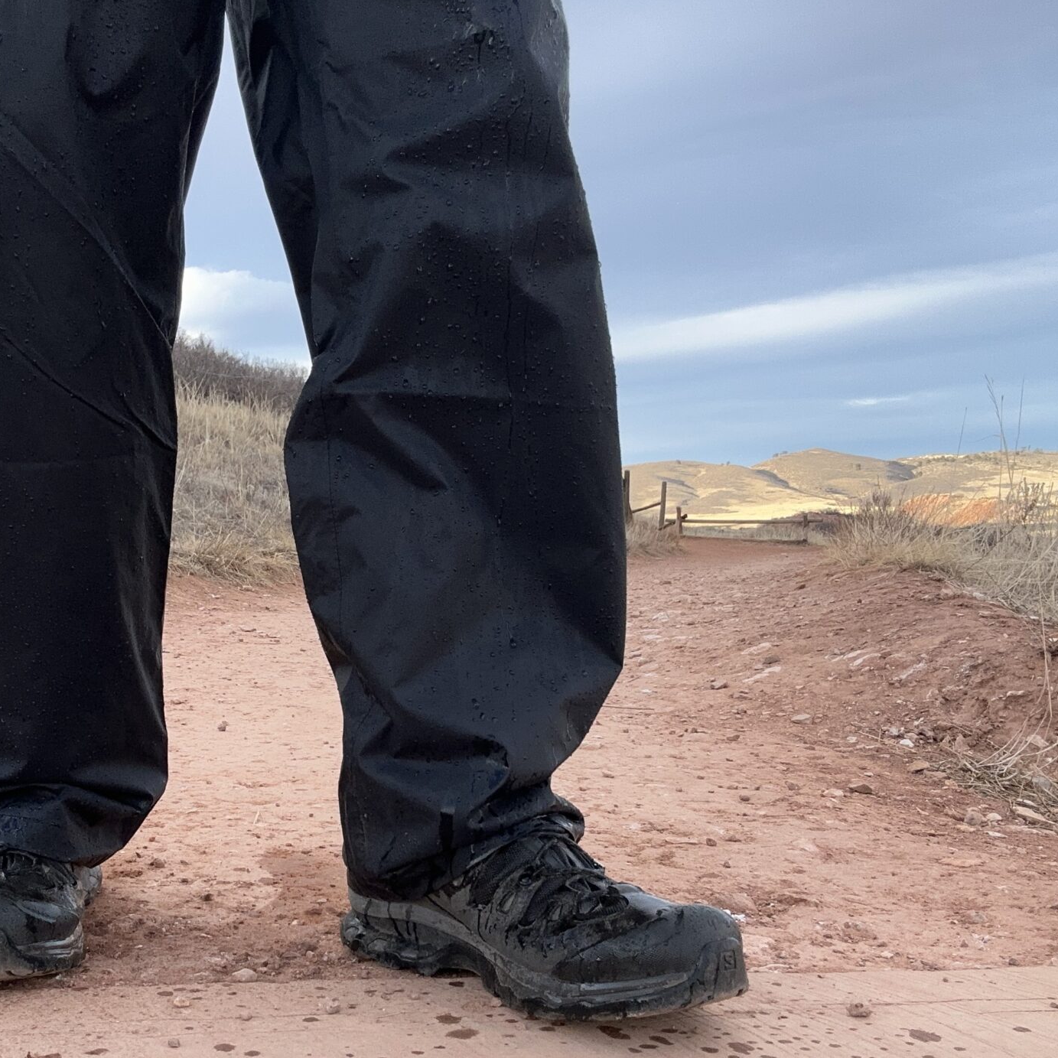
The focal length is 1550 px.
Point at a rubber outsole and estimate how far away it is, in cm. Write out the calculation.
Location: (530, 992)
Endpoints: (343, 933), (742, 992)
Size in pixels = sqrt((742 - 343)^2 + (992 - 933)^2) = 403 px
Actual size ≈ 26.3 cm
Distance = focal length * actual size / size in pixels = 1550 * 26.3 / 403 = 101.2 cm
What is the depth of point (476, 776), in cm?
102.7
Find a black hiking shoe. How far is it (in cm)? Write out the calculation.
Location: (558, 935)
Endpoints: (343, 916), (742, 958)
Size in pixels = sqrt((742 - 343)^2 + (958 - 916)^2) = 401 px
Actual size ≈ 25.7 cm
Distance = focal length * actual size / size in pixels = 1550 * 25.7 / 401 = 99.3 cm
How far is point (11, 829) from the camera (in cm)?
108.7
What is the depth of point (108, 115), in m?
1.056
